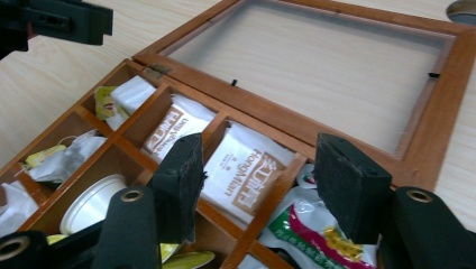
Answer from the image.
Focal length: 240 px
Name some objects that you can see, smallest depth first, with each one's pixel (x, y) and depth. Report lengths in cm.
- wooden compartment box: [417, 159]; 13.7 cm
- white plastic cup: [90, 207]; 16.2 cm
- white paper packet: [246, 164]; 16.3 cm
- white tea bag: [58, 166]; 18.0 cm
- white paper packet: [20, 205]; 18.5 cm
- yellow packet: [36, 158]; 19.6 cm
- white paper packet: [185, 117]; 20.0 cm
- white paper packet: [131, 93]; 21.3 cm
- yellow packet: [104, 105]; 22.6 cm

